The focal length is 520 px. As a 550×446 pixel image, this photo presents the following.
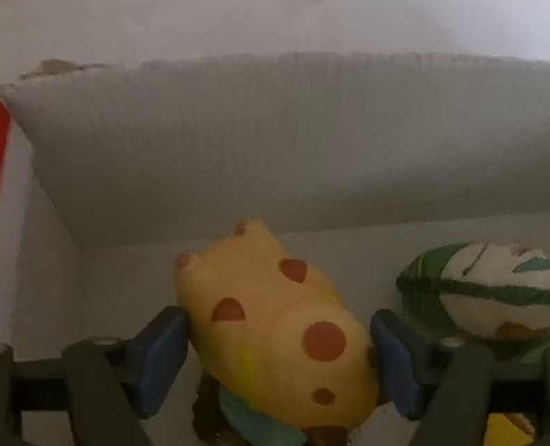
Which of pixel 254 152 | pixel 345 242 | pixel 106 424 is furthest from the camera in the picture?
pixel 345 242

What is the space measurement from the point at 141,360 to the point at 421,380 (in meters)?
0.056

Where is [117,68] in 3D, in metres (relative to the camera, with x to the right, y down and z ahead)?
(-0.046, -0.044, 0.139)

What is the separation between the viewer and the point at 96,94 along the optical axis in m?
0.145

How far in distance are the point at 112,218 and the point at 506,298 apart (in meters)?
0.156

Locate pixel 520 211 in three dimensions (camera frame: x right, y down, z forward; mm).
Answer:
(128, -5, 248)

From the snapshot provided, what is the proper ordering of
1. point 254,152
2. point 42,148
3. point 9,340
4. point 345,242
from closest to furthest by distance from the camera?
1. point 9,340
2. point 42,148
3. point 254,152
4. point 345,242

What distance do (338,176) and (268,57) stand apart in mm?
67

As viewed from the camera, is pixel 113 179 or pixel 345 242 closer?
pixel 113 179

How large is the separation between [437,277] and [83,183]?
13.7 cm

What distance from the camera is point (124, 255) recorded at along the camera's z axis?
22.4 centimetres

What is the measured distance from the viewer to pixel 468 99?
0.167m

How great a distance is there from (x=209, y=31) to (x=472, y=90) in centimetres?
18.6

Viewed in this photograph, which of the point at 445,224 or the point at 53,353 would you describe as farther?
the point at 445,224

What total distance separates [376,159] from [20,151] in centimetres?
12.7

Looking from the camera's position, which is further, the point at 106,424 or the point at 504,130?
the point at 504,130

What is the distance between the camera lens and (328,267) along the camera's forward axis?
9.06 inches

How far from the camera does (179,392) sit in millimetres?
200

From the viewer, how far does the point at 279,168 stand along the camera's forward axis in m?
0.190

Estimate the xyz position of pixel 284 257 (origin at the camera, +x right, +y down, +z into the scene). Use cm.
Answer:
(0.3, 1.1, 15.7)

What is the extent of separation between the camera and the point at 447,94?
0.165m

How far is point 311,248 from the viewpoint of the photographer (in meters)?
0.233

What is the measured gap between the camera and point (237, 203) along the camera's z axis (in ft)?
0.681
